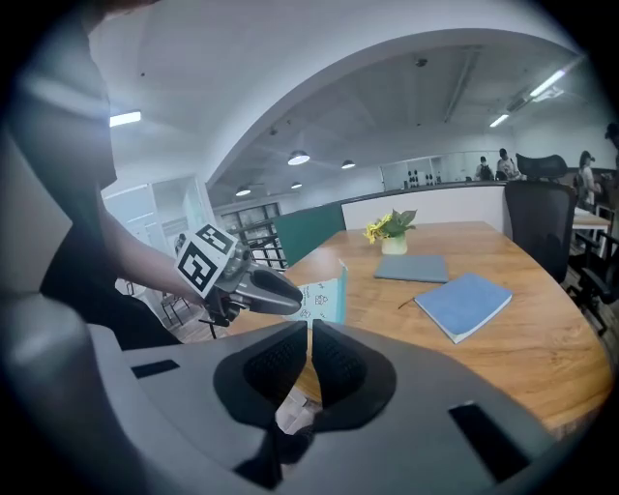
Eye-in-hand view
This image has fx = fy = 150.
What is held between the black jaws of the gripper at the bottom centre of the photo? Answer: Nothing
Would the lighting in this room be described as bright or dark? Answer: Bright
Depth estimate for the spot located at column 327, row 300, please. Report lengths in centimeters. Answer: Approximately 33.0 cm
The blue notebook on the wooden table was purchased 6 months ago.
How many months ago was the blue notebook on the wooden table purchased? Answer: The blue notebook was purchased 6 months ago.
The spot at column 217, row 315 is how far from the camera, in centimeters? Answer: Approximately 20.4 cm
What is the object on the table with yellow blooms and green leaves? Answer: A vase of flowers
